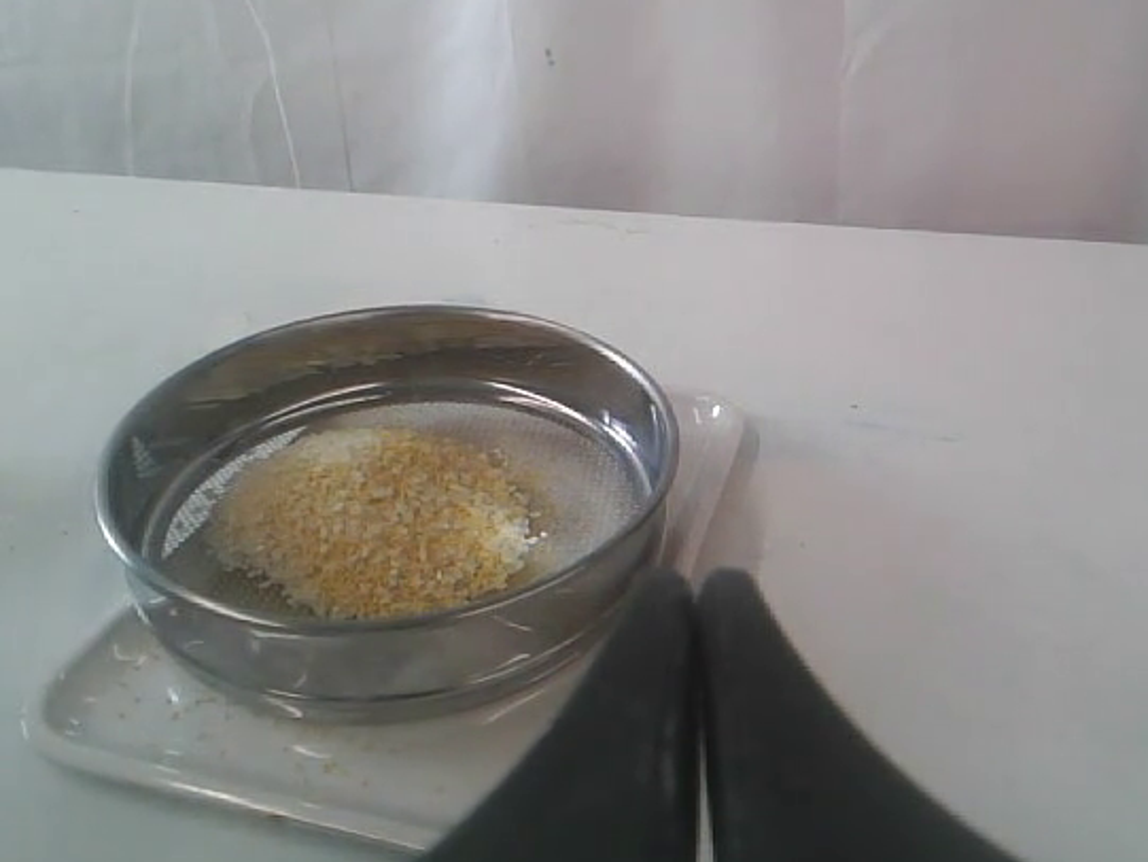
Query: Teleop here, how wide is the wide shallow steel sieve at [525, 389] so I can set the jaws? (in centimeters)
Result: Close to 18 centimeters.
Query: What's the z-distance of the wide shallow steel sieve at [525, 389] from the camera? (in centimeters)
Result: Close to 47 centimeters.
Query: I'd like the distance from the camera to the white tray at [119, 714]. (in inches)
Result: Close to 13 inches.
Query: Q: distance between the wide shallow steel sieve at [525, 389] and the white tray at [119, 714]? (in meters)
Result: I'd say 0.20 meters.
